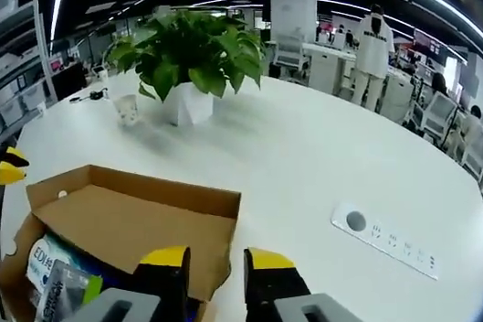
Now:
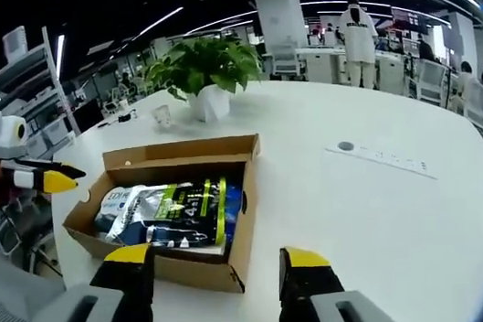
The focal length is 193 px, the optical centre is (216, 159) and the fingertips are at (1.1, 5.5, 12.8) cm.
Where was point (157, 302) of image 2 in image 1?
out of view
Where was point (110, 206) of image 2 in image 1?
[35, 271]
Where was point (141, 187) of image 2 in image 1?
[65, 259]
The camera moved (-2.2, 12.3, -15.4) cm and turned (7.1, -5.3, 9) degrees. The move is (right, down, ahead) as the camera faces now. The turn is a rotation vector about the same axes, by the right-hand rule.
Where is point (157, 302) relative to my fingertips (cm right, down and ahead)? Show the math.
In image 1: out of view, so can't triangulate
Estimated depth ~ 19.5 cm
Right of the camera ~ -7.7 cm
Down from the camera ~ 18.8 cm
From the fingertips = (right, down, depth) - fingertips = (-7.7, 18.8, 19.5) - (1.1, 5.5, 12.8) = (-8.8, 13.3, 6.7) cm
Between the fingers? no
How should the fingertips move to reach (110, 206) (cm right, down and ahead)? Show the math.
In image 1: (35, 271)
Lens distortion: too large to triangulate
Estimated depth ~ 29.1 cm
Right of the camera ~ -18.3 cm
Down from the camera ~ 8.1 cm
From the fingertips = (right, down, depth) - fingertips = (-18.3, 8.1, 29.1) - (1.1, 5.5, 12.8) = (-19.4, 2.6, 16.3) cm
Between the fingers? no
